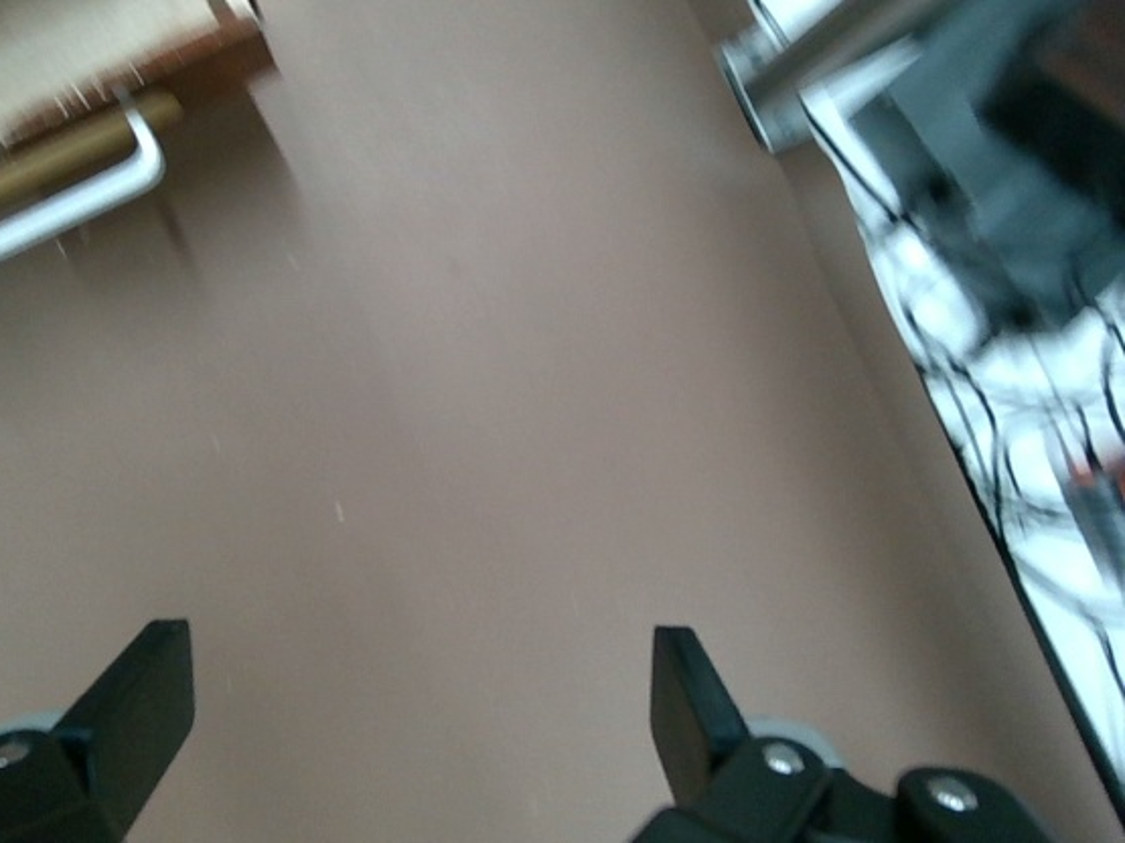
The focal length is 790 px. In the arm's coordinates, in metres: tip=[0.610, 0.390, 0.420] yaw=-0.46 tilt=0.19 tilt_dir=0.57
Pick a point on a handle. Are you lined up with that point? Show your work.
Handle: pixel (126, 179)
Spot straight below the gripper: (407, 466)
Gap right in the picture ≈ -0.151 m
Gap up in the picture ≈ 0.171 m
Picture right, in the arm's axes = (cos(yaw), sin(yaw)) = (cos(-0.46), sin(-0.46)) = (0.896, -0.444)
Picture up, in the arm's axes = (-sin(yaw), cos(yaw)) = (0.444, 0.896)
Move = gap right × picture right + gap up × picture up = -0.151 × (0.896, -0.444) + 0.171 × (0.444, 0.896) = (-0.059, 0.220) m
New position = tip + move = (0.610, 0.390) + (-0.059, 0.220) = (0.551, 0.610) m
Distance to move = √((-0.059)² + 0.220²) = 0.228 m
Lined up (within 0.02 m)? 0.228 ≥ 0.02, so no
